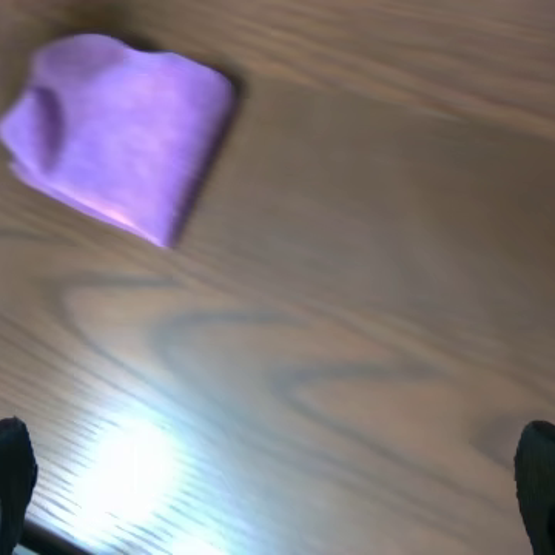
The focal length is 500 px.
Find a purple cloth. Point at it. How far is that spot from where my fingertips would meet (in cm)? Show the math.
Where the fingertips would meet: at (265, 458), depth ≈ 9.5 cm
Purple cloth: at (111, 124), depth ≈ 37.7 cm
Forward = object depth - fingertip depth = 37.7 - 9.5 = 28.2 cm
Right of the fingertips ≈ -11.7 cm
Down from the fingertips ≈ -14.9 cm
Straight-line distance = sqrt(forward^2 + right^2 + down^2) = sqrt(28.2^2 + (-11.7)^2 + (-14.9)^2) = 34.0 cm
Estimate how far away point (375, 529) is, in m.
0.325
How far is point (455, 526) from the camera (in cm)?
31.8
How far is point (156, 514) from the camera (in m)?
0.350
